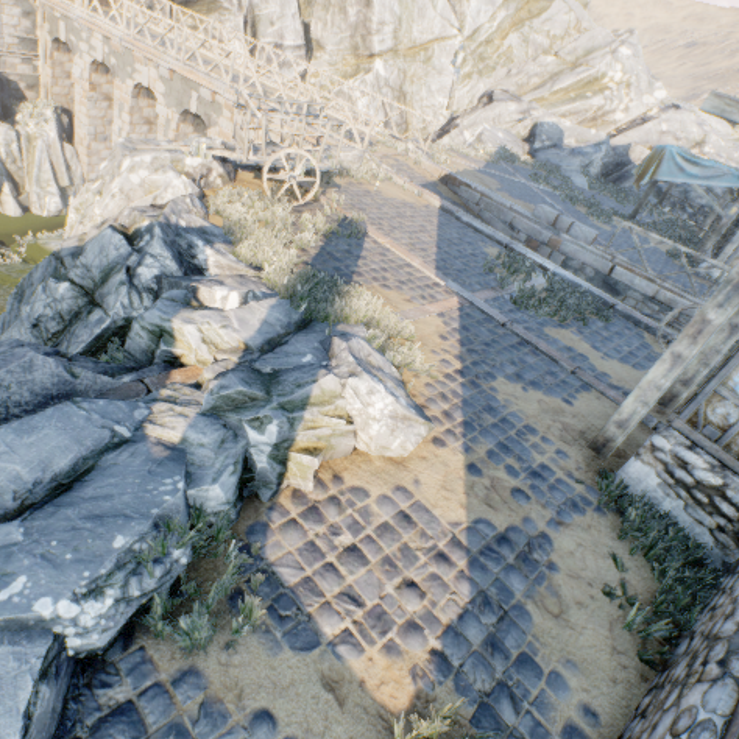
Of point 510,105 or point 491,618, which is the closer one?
point 491,618

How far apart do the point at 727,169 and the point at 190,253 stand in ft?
58.9

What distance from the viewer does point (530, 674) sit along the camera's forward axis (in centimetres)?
408

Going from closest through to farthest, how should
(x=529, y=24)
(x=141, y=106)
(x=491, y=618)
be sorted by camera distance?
(x=491, y=618)
(x=141, y=106)
(x=529, y=24)

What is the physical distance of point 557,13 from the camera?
106 feet

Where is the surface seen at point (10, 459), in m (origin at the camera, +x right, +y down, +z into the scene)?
(-2.73, 0.68, 3.68)

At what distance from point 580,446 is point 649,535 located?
1.40m

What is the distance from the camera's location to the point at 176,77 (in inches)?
732

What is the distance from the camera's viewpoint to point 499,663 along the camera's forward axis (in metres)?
4.06

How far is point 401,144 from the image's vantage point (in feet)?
58.2

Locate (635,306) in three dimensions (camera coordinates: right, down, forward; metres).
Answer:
(7.90, -1.91, 15.25)

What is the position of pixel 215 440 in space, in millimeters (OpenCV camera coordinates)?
(-1388, 632, 4433)

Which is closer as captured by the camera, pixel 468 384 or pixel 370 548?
pixel 370 548

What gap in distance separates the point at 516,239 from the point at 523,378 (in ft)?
32.7

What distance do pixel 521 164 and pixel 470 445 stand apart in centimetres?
2297

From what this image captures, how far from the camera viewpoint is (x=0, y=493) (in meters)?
3.50

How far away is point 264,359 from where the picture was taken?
569 centimetres

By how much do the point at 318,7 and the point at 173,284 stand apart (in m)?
32.2

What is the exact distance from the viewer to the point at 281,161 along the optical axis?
32.7ft

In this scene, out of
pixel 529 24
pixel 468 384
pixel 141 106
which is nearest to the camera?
pixel 468 384

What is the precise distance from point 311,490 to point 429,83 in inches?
1302

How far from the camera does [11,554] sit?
3151 mm

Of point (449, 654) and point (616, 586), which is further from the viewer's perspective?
point (616, 586)
